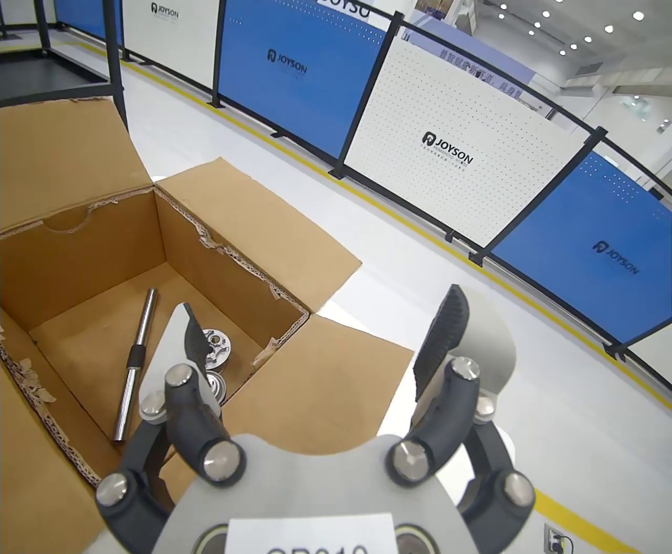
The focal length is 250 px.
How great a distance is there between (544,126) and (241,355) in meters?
2.201

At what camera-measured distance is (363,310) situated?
1.361 meters

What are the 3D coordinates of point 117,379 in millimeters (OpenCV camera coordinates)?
(-272, 130, 326)

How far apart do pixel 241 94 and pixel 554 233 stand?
2934 mm

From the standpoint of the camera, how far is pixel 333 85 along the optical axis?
6.270 feet

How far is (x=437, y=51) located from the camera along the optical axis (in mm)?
1534

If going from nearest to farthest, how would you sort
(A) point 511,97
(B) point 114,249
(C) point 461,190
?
(B) point 114,249 → (A) point 511,97 → (C) point 461,190

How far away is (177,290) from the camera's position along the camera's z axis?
43.2 centimetres

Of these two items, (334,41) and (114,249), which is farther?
(334,41)

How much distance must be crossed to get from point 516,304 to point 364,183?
1600 millimetres

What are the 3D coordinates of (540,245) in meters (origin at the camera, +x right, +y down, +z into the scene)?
(1.694, -0.272, 1.893)

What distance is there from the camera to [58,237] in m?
0.289

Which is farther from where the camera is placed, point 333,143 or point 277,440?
point 333,143

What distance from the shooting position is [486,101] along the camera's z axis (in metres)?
1.557

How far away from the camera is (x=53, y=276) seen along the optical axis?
312 millimetres

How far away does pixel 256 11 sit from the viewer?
1.813 meters

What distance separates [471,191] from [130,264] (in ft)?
7.281

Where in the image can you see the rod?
[137, 357]
